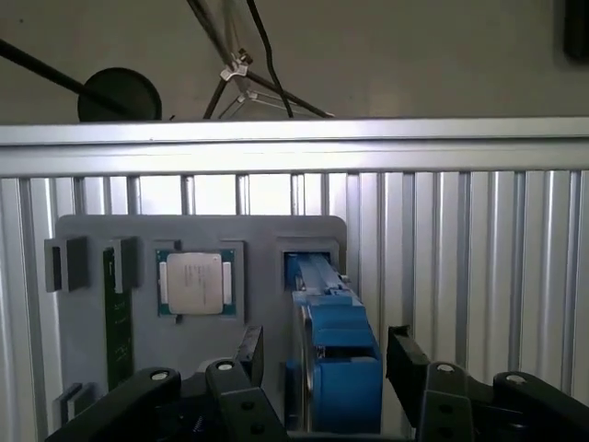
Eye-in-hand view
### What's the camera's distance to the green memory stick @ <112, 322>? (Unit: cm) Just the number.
24

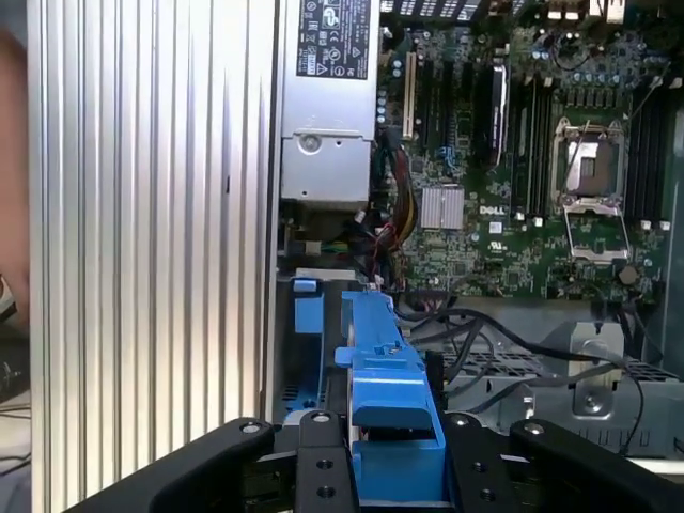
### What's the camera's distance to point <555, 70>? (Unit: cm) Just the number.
45

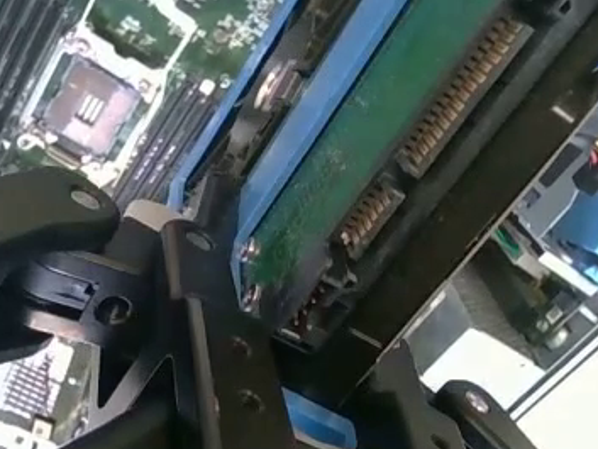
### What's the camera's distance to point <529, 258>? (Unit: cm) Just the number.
45

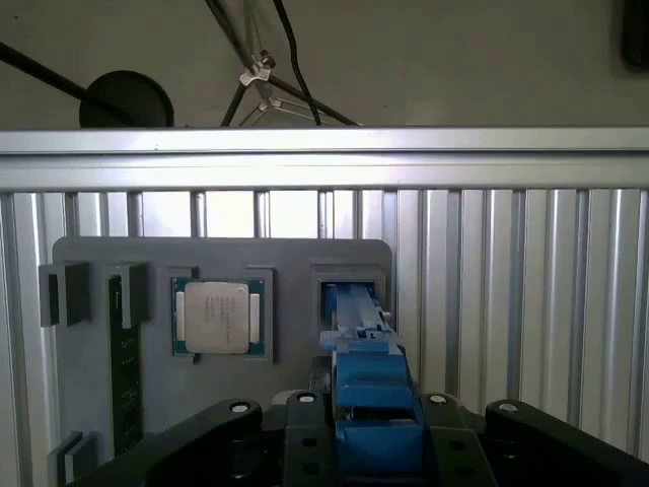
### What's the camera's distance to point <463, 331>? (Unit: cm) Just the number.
25

